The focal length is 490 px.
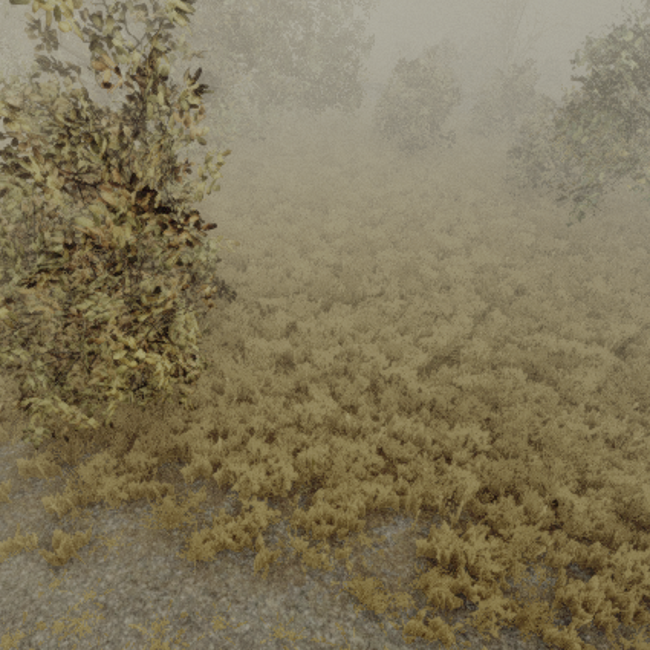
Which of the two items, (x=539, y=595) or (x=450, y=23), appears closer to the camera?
(x=539, y=595)

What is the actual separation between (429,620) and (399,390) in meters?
4.20

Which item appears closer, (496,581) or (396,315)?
(496,581)

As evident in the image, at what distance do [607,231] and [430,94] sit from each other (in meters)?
9.24

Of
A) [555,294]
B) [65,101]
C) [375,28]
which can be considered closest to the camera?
[65,101]

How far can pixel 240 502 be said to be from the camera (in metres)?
6.73

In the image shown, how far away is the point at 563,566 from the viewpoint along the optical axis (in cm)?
661

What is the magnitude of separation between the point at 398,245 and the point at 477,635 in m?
10.6

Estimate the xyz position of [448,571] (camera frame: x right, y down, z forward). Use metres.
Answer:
(1.49, 3.03, 5.87)

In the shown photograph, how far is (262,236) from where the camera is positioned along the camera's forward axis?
45.7 ft

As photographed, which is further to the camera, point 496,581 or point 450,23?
point 450,23

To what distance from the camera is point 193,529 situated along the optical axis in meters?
6.24

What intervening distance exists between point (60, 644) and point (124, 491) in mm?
1923

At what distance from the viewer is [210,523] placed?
6352 millimetres

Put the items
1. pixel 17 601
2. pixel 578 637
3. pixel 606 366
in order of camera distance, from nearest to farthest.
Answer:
pixel 17 601 → pixel 578 637 → pixel 606 366

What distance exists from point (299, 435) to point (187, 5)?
578 cm

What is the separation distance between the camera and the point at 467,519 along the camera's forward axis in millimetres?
7152

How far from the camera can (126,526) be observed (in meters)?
6.12

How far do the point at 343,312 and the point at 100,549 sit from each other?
22.8 feet

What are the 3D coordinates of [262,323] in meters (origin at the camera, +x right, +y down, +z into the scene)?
(-1.36, 0.02, 10.30)

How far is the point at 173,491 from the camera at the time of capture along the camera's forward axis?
21.2ft

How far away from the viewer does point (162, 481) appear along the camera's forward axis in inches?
270

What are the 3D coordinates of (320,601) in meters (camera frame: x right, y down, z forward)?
(-0.07, 3.40, 5.69)
